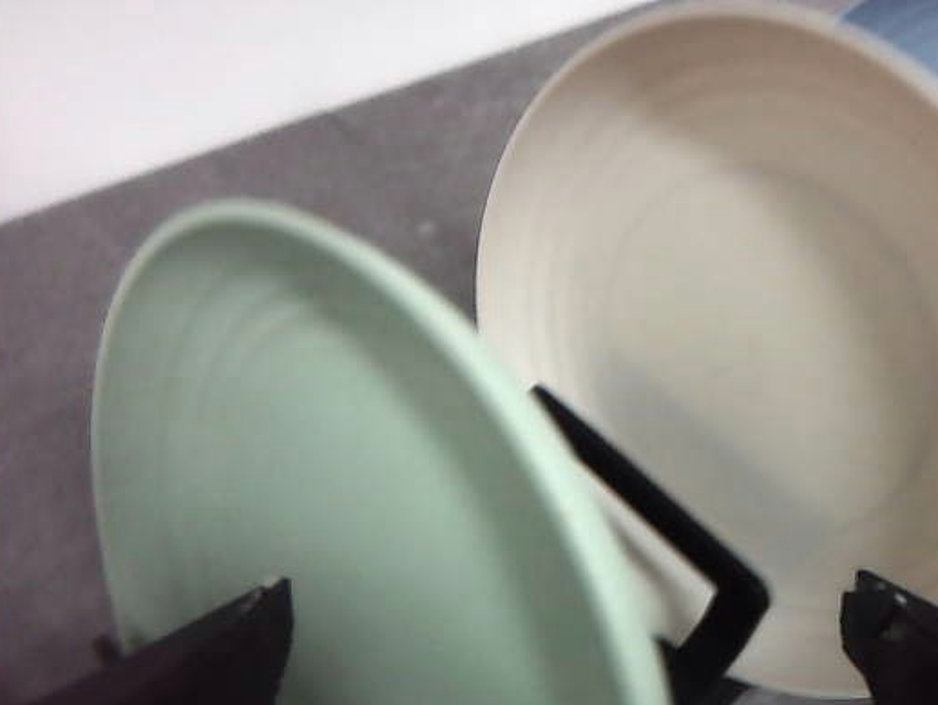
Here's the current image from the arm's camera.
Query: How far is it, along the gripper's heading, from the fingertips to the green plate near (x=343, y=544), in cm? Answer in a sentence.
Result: In the pointing direction, the distance still to close between the jaws and the green plate near (x=343, y=544) is 7.0 centimeters.
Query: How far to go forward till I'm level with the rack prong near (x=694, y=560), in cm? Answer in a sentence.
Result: In the pointing direction, the distance still to close between the jaws and the rack prong near (x=694, y=560) is 12.2 centimeters.
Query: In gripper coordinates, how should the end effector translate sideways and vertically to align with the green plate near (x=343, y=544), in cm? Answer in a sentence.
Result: The alignment correction needed for the green plate near (x=343, y=544) in the gripper frame is 5.8 centimeters left and 2.7 centimeters down.
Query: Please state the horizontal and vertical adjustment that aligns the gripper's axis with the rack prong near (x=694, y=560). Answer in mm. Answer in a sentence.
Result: To line the gripper up with the rack prong near (x=694, y=560) in its own frame, it should move 40 millimeters right and 61 millimeters down.
